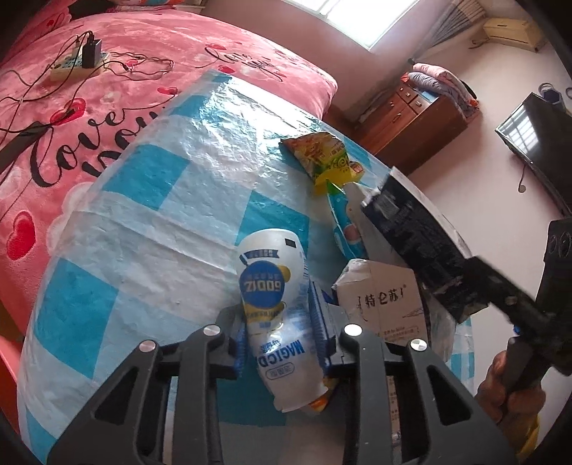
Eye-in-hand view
depth reading for the blue-and-white checked tablecloth near [143, 228]: 12cm
range to the white pouch near [276, 308]: 10cm
the surface at [134, 328] depth: 9cm
distance from the white pouch near [276, 308] to the blue-and-white checked tablecloth near [143, 228]: 9cm
the surface at [150, 239] distance from viewpoint: 12cm
the surface at [243, 340] depth: 8cm
